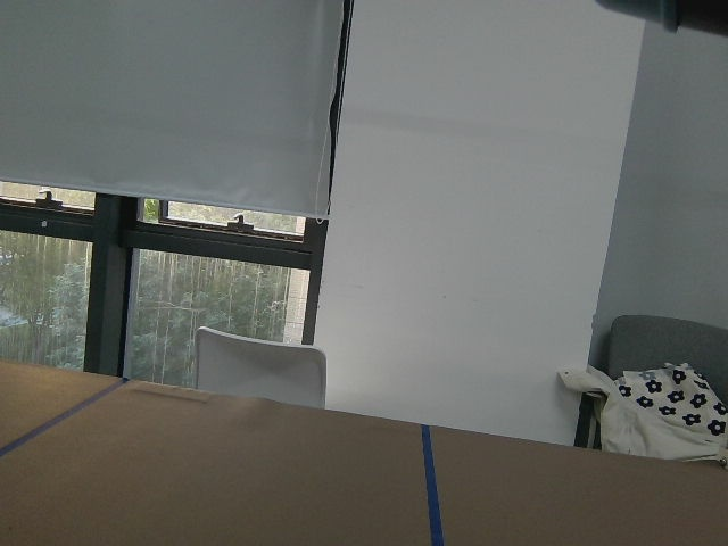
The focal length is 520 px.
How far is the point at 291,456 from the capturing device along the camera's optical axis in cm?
53.9

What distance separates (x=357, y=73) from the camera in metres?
1.708

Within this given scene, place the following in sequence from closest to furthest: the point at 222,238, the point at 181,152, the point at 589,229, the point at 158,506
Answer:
the point at 158,506
the point at 589,229
the point at 181,152
the point at 222,238

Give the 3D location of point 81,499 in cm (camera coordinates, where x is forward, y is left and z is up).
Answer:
(42.0, 22.7, -18.4)

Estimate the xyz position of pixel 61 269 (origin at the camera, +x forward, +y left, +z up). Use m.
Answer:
(2.193, 1.265, 0.009)

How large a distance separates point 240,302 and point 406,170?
90.6 centimetres

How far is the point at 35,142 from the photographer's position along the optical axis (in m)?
2.003

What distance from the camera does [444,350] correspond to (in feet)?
5.751

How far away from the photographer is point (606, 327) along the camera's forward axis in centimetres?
191.1

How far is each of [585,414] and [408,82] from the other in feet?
4.081

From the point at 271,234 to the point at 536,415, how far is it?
1219mm

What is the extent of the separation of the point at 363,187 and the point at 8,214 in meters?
1.546

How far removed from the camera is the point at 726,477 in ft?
2.040

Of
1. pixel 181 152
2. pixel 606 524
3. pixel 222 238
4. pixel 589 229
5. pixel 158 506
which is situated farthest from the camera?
pixel 222 238

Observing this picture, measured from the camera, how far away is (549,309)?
172.7 centimetres

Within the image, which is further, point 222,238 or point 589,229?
point 222,238

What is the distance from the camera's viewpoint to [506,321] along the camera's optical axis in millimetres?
1736

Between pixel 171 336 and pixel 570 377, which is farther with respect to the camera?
pixel 171 336

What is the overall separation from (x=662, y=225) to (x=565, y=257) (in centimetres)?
45.4

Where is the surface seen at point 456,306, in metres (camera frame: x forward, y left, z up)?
(1.740, -0.306, -0.118)

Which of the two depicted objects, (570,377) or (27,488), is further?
(570,377)

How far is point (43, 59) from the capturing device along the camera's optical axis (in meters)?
1.977

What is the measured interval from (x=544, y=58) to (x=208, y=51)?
1188 mm
